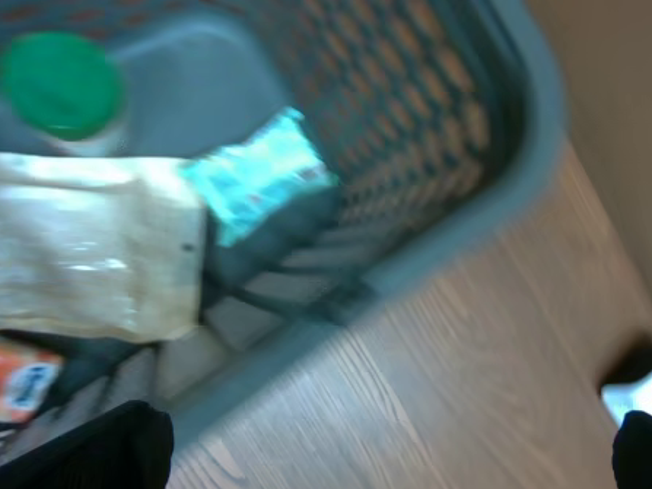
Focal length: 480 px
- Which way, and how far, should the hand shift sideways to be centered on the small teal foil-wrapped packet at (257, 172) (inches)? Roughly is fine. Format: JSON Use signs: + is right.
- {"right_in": -4}
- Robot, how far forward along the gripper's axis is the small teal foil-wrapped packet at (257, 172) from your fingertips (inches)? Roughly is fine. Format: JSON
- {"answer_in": 13}
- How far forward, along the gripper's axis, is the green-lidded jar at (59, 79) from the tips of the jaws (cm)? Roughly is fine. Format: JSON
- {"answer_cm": 26}
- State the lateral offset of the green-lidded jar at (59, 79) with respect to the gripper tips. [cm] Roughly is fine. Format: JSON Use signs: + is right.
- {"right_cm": -21}
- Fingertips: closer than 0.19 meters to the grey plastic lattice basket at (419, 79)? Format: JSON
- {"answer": false}
